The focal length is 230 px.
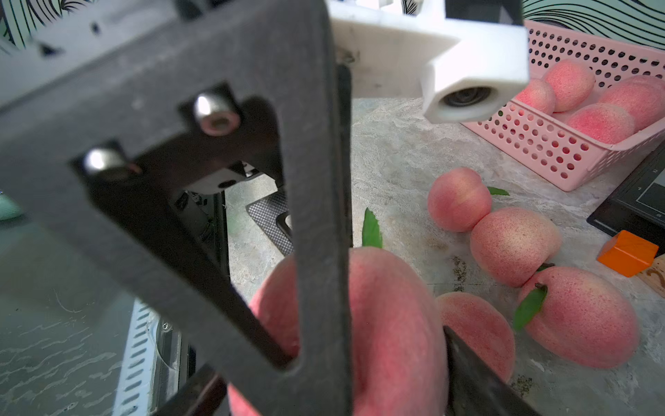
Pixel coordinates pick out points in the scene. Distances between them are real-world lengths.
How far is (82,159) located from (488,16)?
113 mm

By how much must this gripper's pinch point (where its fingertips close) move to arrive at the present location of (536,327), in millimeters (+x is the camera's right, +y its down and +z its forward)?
(176, 51, 113)

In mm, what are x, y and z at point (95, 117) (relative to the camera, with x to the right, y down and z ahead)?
(-45, -15, 43)

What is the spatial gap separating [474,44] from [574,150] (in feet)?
1.124

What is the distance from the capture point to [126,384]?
10.38 inches

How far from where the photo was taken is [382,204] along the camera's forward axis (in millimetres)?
362

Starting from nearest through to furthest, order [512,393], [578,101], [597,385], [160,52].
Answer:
[160,52] → [512,393] → [597,385] → [578,101]

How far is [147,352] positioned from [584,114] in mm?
619

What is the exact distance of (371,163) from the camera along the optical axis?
0.421m

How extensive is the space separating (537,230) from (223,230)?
0.404 metres

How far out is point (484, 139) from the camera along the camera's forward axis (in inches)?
16.24

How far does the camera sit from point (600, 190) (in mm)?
320

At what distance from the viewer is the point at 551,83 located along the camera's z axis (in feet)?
1.279

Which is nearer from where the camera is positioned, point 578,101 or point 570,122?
point 570,122

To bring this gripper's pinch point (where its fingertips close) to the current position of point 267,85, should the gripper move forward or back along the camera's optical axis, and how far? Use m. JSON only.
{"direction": "back", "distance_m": 0.052}

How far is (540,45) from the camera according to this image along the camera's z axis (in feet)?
1.593

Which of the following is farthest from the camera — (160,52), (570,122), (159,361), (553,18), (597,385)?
(553,18)

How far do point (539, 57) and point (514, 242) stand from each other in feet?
1.591

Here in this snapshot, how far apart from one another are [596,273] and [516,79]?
321mm

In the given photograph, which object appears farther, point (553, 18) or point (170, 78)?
point (553, 18)

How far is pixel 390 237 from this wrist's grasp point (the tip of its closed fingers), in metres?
0.241

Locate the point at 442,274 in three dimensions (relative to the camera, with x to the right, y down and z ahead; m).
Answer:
(0.126, 0.077, 0.282)

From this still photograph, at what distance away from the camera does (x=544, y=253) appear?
0.221 metres

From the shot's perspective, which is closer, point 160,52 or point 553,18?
point 160,52

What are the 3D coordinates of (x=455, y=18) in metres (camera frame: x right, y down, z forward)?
(0.037, -0.056, 0.074)

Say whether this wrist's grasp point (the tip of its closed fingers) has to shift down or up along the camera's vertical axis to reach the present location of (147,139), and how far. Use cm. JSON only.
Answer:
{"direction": "up", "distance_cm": 6.2}

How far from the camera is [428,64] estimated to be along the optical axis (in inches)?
2.90
